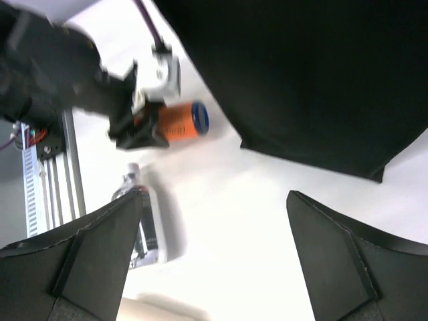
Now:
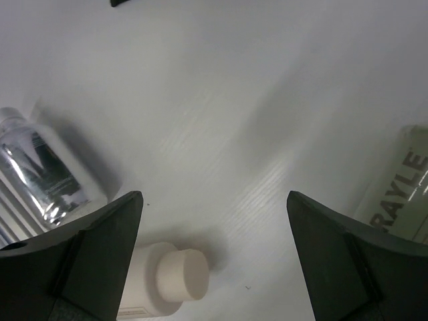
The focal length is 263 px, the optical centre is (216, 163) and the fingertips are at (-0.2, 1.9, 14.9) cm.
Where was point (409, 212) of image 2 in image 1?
out of view
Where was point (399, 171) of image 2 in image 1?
out of view
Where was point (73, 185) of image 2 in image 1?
[155, 245]
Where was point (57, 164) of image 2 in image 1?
[151, 224]
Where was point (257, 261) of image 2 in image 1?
out of view
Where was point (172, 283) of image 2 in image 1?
out of view
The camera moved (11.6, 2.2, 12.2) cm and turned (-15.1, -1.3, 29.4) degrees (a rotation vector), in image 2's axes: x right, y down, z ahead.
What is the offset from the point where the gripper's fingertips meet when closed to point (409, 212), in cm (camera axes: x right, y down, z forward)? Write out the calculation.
Match in image 1: out of view, so can't triangulate
Depth by eye ≈ 15.5 cm
Right of the camera ≈ 11.6 cm
Down from the camera ≈ 2.9 cm
Offset = (right, down, depth) − fingertips = (11.6, 2.9, 15.5) − (-0.2, 1.9, 14.9) = (11.8, 1.0, 0.6) cm
Between the fingers? no
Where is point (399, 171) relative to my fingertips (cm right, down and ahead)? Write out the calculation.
Match in image 1: out of view, so can't triangulate
Depth by eye ≈ 16.2 cm
Right of the camera = (x − centre x) × depth ÷ focal length = (399 − 216) × 16.2 ÷ 263 = 11.3 cm
Down from the camera = (y − centre y) × depth ÷ focal length = (171 − 163) × 16.2 ÷ 263 = 0.5 cm
Offset = (right, down, depth) − fingertips = (11.3, 0.5, 16.2) − (-0.2, 1.9, 14.9) = (11.5, -1.4, 1.3) cm
Between the fingers? no
